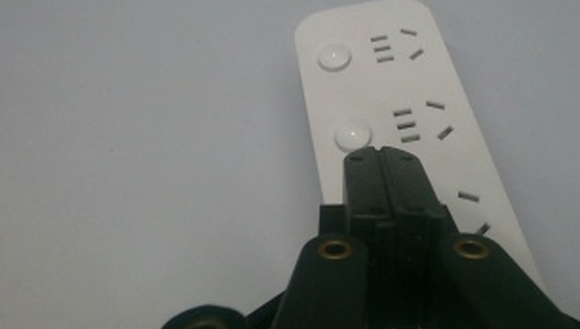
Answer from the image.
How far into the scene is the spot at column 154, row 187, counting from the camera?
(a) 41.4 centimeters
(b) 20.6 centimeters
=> (b)
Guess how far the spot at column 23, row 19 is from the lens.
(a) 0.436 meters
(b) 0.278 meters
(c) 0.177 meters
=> (b)
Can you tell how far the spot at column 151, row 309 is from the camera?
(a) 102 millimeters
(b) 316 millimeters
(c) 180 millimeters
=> (c)
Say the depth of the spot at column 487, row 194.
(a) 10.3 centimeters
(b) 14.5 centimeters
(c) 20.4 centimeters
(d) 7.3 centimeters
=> (b)
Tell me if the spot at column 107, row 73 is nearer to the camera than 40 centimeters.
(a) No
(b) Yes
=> (b)
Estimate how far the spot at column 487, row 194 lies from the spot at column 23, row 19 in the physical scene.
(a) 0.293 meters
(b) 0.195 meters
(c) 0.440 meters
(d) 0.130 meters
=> (a)
